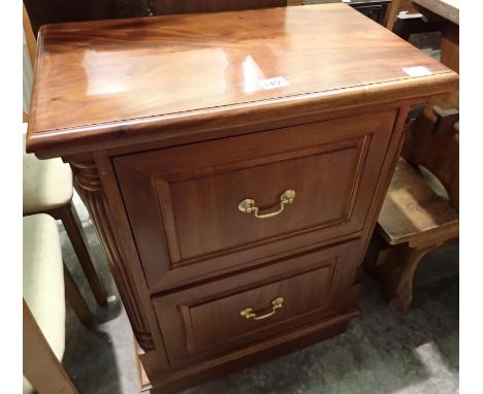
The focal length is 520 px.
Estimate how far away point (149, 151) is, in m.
0.85
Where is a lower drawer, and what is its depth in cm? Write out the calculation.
Location: (254, 304)
Edge pixels: (163, 337), (357, 261)
Size in pixels = sqrt((357 - 163)**2 + (337 - 261)**2) = 208 px
Real size ~ 47.5 cm
Depth = focal length * real size / size in pixels = 520 * 47.5 / 208 = 118.8 cm
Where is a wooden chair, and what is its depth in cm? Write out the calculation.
Location: (56, 193)
Edge pixels: (23, 9), (99, 304)
Size in pixels = sqrt((99 - 23)**2 + (304 - 9)**2) = 305 px
Real size ~ 75.3 cm
Depth = focal length * real size / size in pixels = 520 * 75.3 / 305 = 128.4 cm
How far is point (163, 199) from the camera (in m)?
0.92
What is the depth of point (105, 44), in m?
0.98
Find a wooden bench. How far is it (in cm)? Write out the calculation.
Location: (417, 210)
Edge pixels: (392, 307), (450, 111)
Size in pixels = sqrt((450 - 392)**2 + (307 - 111)**2) = 204 px
Real size ~ 53.4 cm
Depth = focal length * real size / size in pixels = 520 * 53.4 / 204 = 136.1 cm
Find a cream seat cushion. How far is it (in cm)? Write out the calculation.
Location: (44, 183)
Edge pixels: (25, 123), (50, 208)
Size in pixels = sqrt((50 - 25)**2 + (208 - 123)**2) = 89 px
Real size ~ 22.0 cm
Depth = focal length * real size / size in pixels = 520 * 22.0 / 89 = 128.5 cm
